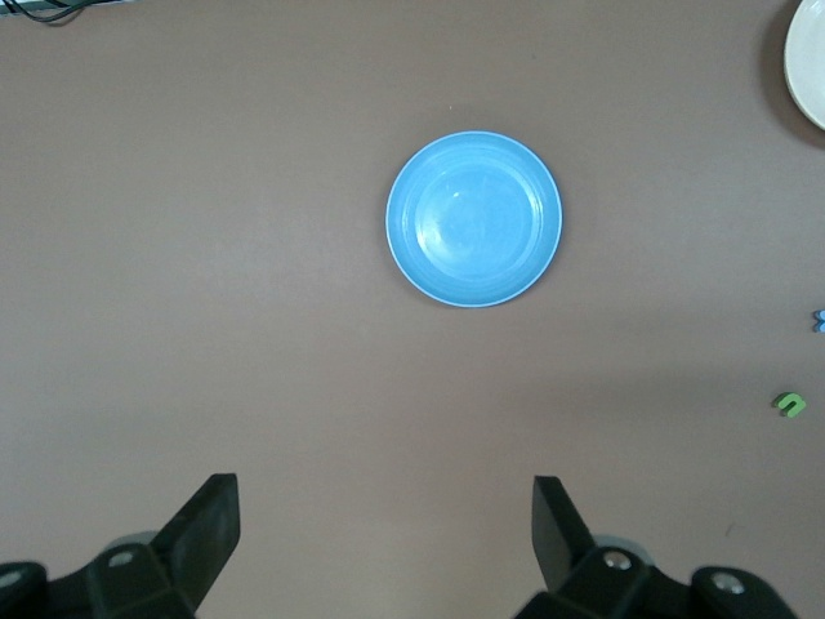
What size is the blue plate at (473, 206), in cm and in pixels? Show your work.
Physical span ~ 19.9 cm
Edges: (473, 132), (473, 306)
Span in pixels = 306 - 132 = 174 px
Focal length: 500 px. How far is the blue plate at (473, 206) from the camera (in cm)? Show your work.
Depth = focal length * physical span / span in pixels = 500 * 19.9 / 174 = 57.2 cm
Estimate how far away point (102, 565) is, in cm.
10.2
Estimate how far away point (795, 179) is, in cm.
55.7
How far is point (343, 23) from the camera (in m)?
0.595
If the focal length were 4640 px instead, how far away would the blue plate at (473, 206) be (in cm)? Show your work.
Depth = focal length * physical span / span in pixels = 4640 * 19.9 / 174 = 530.7 cm
